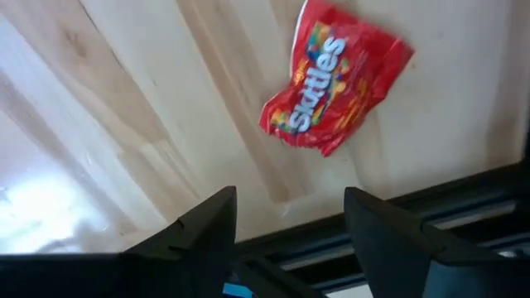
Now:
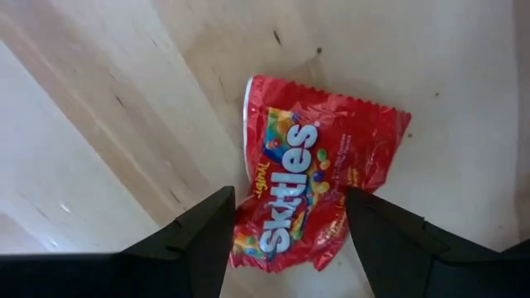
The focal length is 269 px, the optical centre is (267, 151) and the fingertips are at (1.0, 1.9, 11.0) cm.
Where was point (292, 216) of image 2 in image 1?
[315, 107]
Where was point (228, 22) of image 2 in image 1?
out of view
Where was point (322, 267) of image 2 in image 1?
[327, 154]
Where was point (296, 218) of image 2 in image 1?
[317, 109]
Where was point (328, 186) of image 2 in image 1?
[344, 87]
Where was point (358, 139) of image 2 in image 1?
[372, 58]
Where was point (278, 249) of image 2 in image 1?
[300, 129]
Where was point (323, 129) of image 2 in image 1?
[349, 44]
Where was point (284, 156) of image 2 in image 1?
[319, 57]
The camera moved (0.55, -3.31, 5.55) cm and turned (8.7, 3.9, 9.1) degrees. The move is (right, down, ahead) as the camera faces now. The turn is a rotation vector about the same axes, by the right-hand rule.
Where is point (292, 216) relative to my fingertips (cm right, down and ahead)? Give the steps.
In image 1: (315, 107)
Lens distortion: small
Without the rotation = (315, 107) rotated by (-8.7, -3.9, -9.1) degrees = (292, 143)
Parallax in y = 143 - 216 = -73 px
Pixels from centre = 143 - 151 = -8 px
Depth = (focal length · move down - pixels from centre · move ahead) / parallax = (269 · (-3.31) - (-8) · 5.55) / (-73) = (-890.39 - (-44.4)) / (-73) = -845.99 / (-73) = 11.6 cm
Right of the camera = (x - centre x) · depth / focal length = (292 - 267) · 11.6 / 269 = 1.1 cm
Down from the camera = (y - centre y) · depth / focal length = (216 - 151) · 11.6 / 269 = 2.8 cm
From the fingertips = (right, down, depth) - fingertips = (1.1, 2.8, 11.6) - (1.0, 1.9, 11.0) = (0.1, 0.9, 0.6) cm
Between the fingers? maybe
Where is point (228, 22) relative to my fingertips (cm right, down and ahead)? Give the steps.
In image 1: out of view, so can't triangulate
Estimated depth ≈ 9.2 cm
Right of the camera = (x - centre x) · depth / focal length = (228 - 267) · 9.2 / 269 = -1.3 cm
Down from the camera = (y - centre y) · depth / focal length = (22 - 151) · 9.2 / 269 = -4.4 cm
From the fingertips = (right, down, depth) - fingertips = (-1.3, -4.4, 9.2) - (1.0, 1.9, 11.0) = (-2.3, -6.3, -1.8) cm
Between the fingers? no
